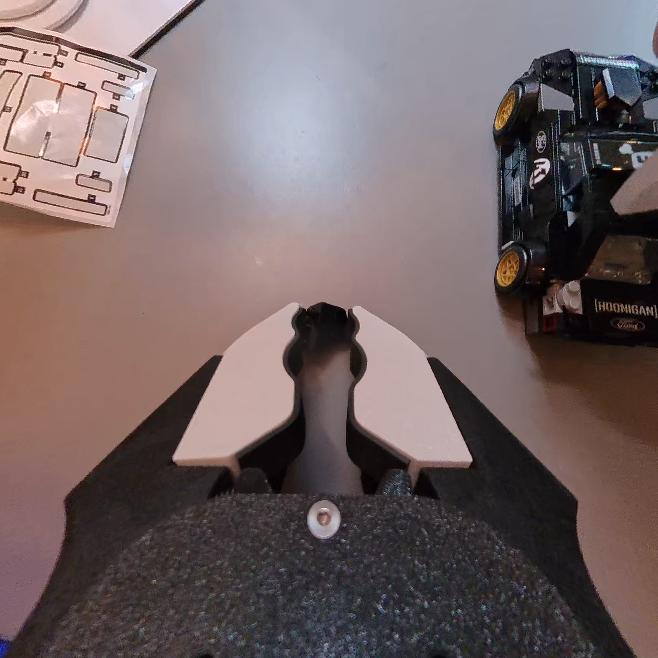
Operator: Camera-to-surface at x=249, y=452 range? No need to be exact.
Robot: It's about 6 cm away.
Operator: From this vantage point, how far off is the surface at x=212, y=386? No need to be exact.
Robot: 8 cm.
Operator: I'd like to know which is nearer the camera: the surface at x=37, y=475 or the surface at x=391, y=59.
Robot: The surface at x=37, y=475, I think.
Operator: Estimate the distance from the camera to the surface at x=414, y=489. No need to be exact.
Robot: Depth: 6 cm.
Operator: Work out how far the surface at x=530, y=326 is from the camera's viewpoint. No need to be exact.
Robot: The depth is 14 cm.
